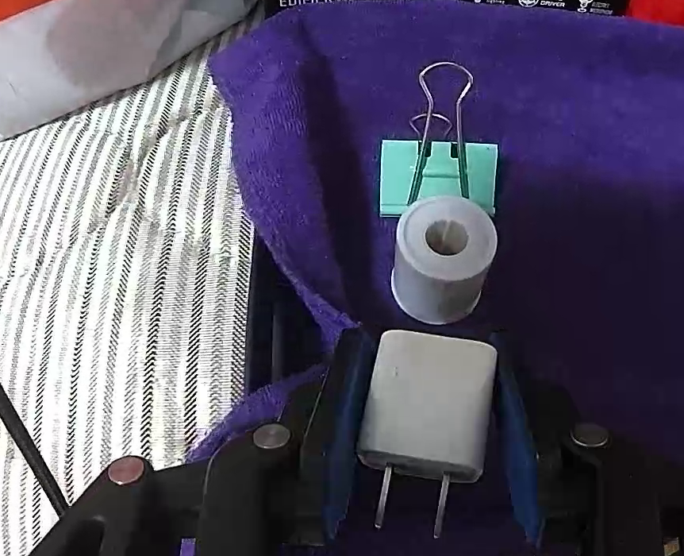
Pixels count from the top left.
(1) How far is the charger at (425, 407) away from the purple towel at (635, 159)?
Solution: Approx. 15.6 cm
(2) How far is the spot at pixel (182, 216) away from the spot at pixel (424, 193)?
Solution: Approx. 9.5 cm
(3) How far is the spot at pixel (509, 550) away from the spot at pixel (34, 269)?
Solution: Approx. 20.2 cm
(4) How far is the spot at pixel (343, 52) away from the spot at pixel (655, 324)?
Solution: Approx. 16.2 cm
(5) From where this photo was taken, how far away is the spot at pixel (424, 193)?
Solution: Approx. 16.4 cm
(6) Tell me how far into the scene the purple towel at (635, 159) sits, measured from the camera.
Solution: Approx. 17.8 cm
